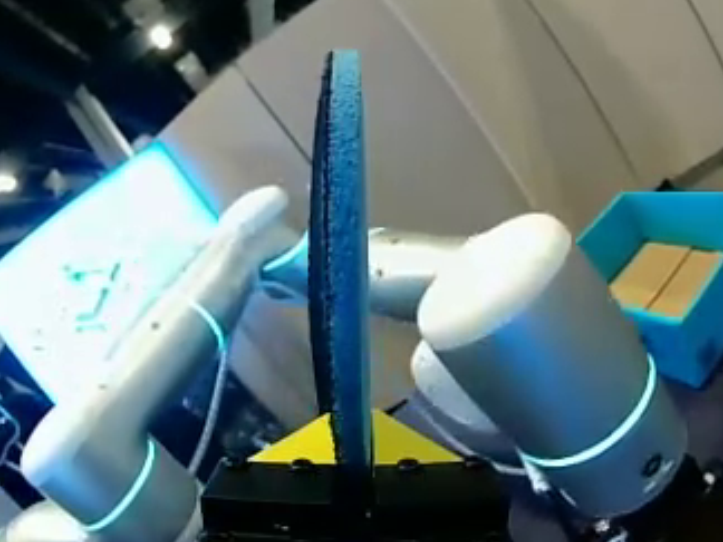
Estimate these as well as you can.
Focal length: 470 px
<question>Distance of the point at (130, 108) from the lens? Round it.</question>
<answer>Measured from the camera, the point at (130, 108) is 5.0 meters away.</answer>
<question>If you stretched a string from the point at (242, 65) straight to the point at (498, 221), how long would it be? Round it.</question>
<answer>The 3D distance between the point at (242, 65) and the point at (498, 221) comes to 1.3 meters.</answer>
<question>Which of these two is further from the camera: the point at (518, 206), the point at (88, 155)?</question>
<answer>Comparing how far the point at (518, 206) and the point at (88, 155) are from the camera, the farther is the point at (88, 155).</answer>
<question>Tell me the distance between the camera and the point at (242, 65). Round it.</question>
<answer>The camera's distance to the point at (242, 65) comes out to 1.9 meters.</answer>
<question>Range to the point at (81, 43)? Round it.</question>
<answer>From where the picture was taken, the point at (81, 43) is about 4.1 meters away.</answer>
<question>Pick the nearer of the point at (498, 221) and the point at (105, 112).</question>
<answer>From the camera's viewpoint, the closer of the point at (498, 221) and the point at (105, 112) is the point at (498, 221).</answer>
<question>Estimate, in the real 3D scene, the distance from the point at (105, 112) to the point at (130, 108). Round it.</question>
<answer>Going straight from the point at (105, 112) to the point at (130, 108) covers 0.4 meters.</answer>
